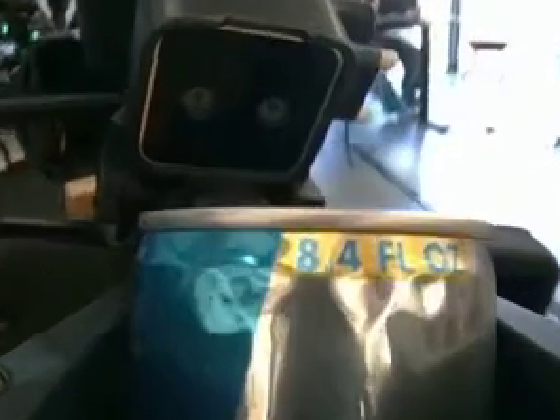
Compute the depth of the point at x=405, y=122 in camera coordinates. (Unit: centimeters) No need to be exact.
Close to 455 centimeters.

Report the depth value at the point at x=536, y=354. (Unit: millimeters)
The depth is 83 millimeters.

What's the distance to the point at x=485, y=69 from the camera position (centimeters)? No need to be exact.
Approximately 441 centimeters.

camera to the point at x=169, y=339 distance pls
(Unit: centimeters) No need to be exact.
The point at x=169, y=339 sits about 8 centimeters away.

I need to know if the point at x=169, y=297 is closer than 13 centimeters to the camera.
Yes

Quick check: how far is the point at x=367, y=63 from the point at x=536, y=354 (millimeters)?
That's roughly 97 millimeters.

